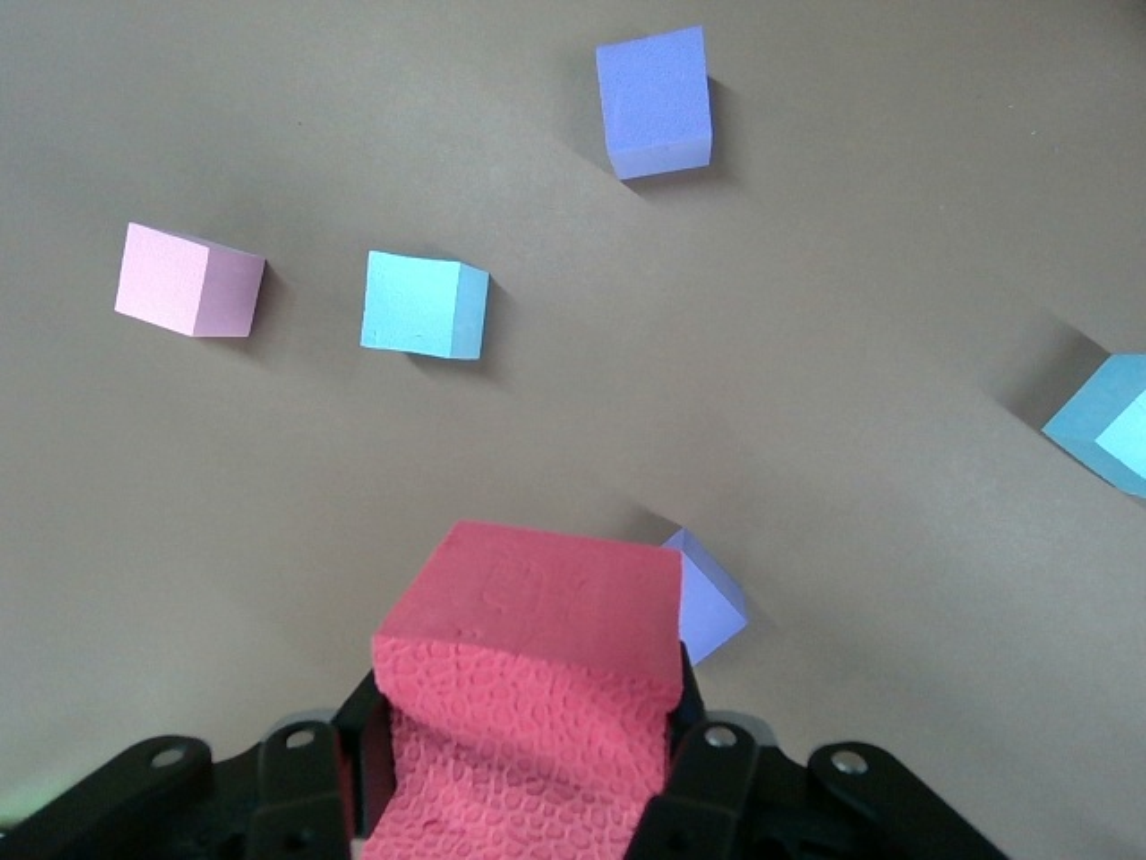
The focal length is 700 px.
Q: To touch the pinkish-red block @ (527, 654), would the camera have to travel farther than the blue block @ (654, 79) is from it?
A: No
Q: Which edge should a side-to-side scan start from, right or left, if the pinkish-red block @ (527, 654) is meant to come after the pink block @ (188, 285)?
A: Left
Q: If the pink block @ (188, 285) must leave the photo by the nearest side, which way does it travel, left or right?
A: Left
Q: Does nudging the purple block @ (713, 608) on its left side, as the camera sees it, move it farther or closer, relative to the pinkish-red block @ (527, 654)?
A: Farther
Q: Suppose one were moved onto the camera's line of sight to the other, both keeping their distances. Which of the pink block @ (188, 285) or the pinkish-red block @ (527, 654) would do the blocking?
A: The pinkish-red block
